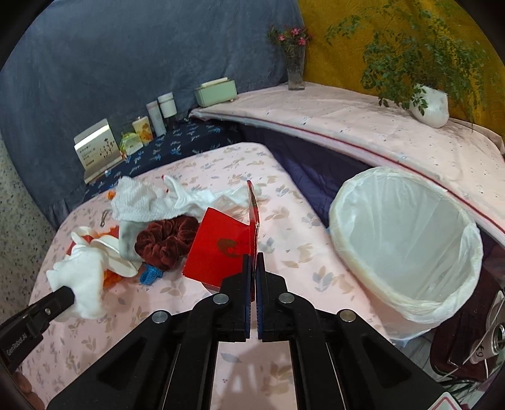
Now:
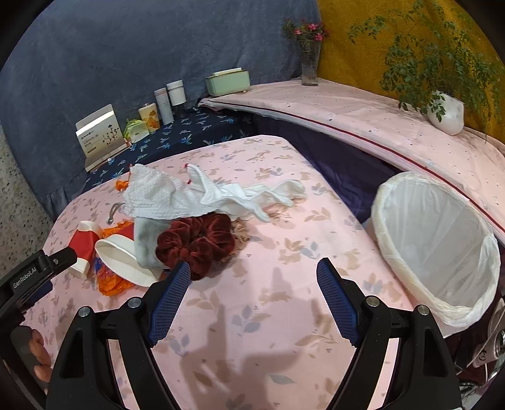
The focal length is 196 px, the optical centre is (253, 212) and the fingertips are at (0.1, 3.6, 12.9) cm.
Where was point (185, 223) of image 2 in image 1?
[158, 224]
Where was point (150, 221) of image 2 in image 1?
[132, 223]
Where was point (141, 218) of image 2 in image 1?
[124, 221]
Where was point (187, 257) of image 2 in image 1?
[158, 251]
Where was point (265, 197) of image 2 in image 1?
[225, 200]
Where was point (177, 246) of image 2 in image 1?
[151, 243]
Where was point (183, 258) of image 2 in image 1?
[155, 253]
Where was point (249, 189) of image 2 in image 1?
[218, 194]
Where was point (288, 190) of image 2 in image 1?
[247, 193]
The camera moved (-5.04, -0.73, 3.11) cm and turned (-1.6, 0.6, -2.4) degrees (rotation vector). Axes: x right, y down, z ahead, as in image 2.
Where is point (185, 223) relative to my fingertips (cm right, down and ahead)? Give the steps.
Match in image 1: (158, 224)
Lens distortion: too large to triangulate
Estimated depth ≈ 18.6 cm
Right of the camera ≈ -6.8 cm
Down from the camera ≈ 1.1 cm
Offset = (right, down, depth) - fingertips = (-6.8, 1.1, 18.6) - (0.1, 3.6, 12.9) = (-6.9, -2.5, 5.7) cm
Between the fingers? no
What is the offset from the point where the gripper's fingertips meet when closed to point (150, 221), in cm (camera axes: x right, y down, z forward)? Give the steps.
Match in image 1: (132, 223)
Lens distortion: too large to triangulate
Estimated depth ≈ 17.5 cm
Right of the camera ≈ -10.2 cm
Down from the camera ≈ 0.9 cm
Offset = (right, down, depth) - fingertips = (-10.2, 0.9, 17.5) - (0.1, 3.6, 12.9) = (-10.3, -2.7, 4.6) cm
Between the fingers? no
